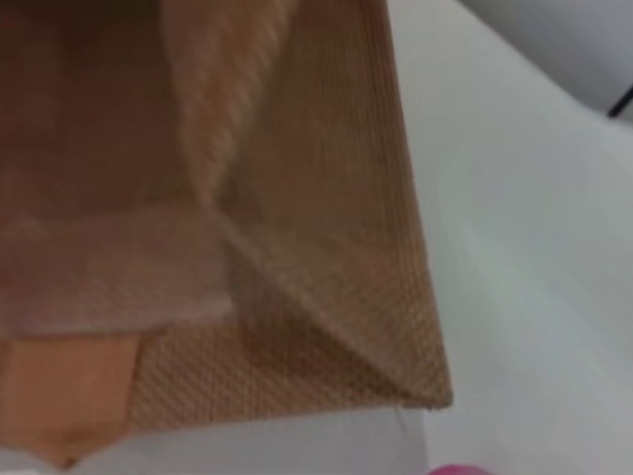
The spot at pixel (x=61, y=99) has a depth from the camera of 0.290 m.
The depth of the spot at pixel (x=381, y=474) is 0.254 m.
The offset in depth of the spot at pixel (x=498, y=153) relative to the spot at pixel (x=206, y=317) is 0.081 m.
The distance between the lens and the spot at pixel (x=8, y=86) is 0.291 m.
Taking depth into account, the spot at pixel (x=381, y=474) and the spot at pixel (x=8, y=86) are 0.196 m apart.
The camera sees the spot at pixel (x=546, y=432) at a depth of 0.269 m.
